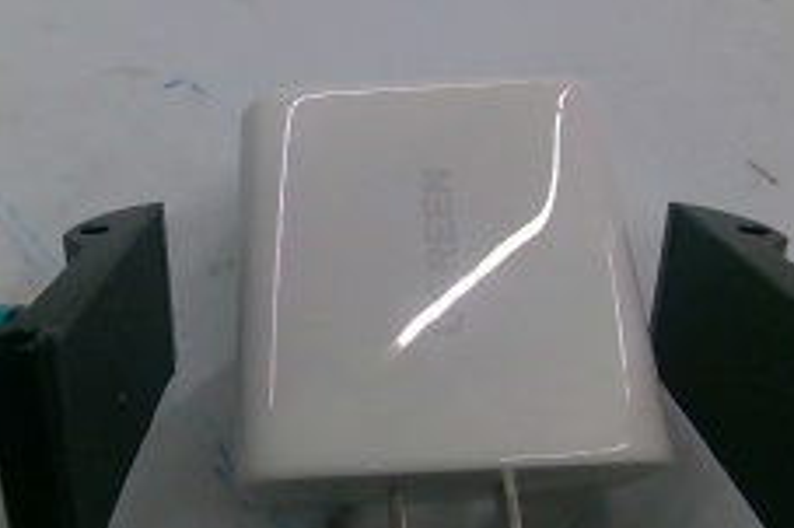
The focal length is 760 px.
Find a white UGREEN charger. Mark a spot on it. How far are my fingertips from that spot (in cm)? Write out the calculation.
Where the fingertips would meet: pixel (414, 261), depth ≈ 11.2 cm
White UGREEN charger: pixel (452, 365), depth ≈ 8.0 cm
Ahead = object depth - fingertip depth = 8.0 - 11.2 = -3.2 cm
Right of the fingertips ≈ 0.1 cm
Down from the fingertips ≈ 1.0 cm
Distance = sqrt(ahead^2 + right^2 + down^2) = sqrt((-3.2)^2 + 0.1^2 + 1.0^2) = 3.4 cm
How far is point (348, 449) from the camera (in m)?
0.08
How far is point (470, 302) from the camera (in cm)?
8.3
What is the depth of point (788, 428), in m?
0.07
